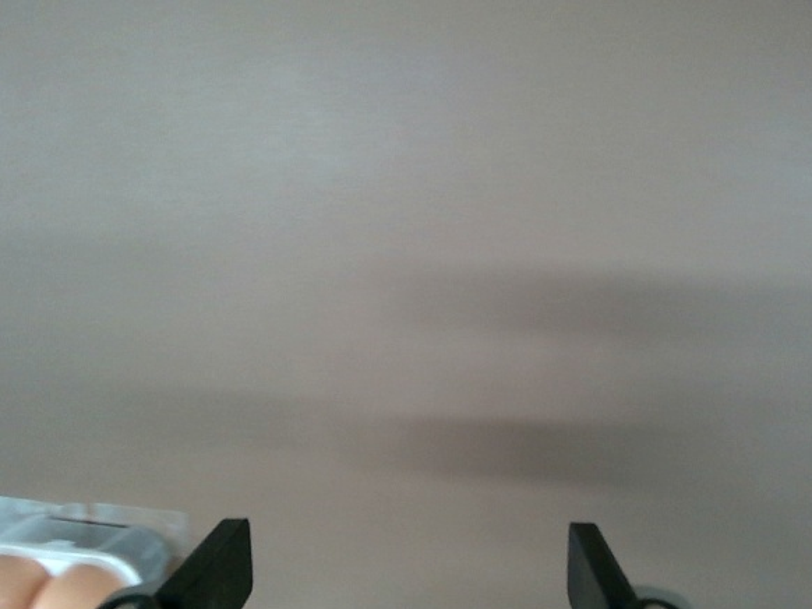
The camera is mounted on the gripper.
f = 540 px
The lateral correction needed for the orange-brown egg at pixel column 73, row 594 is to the left.
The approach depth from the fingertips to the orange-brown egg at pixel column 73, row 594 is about eleven centimetres.
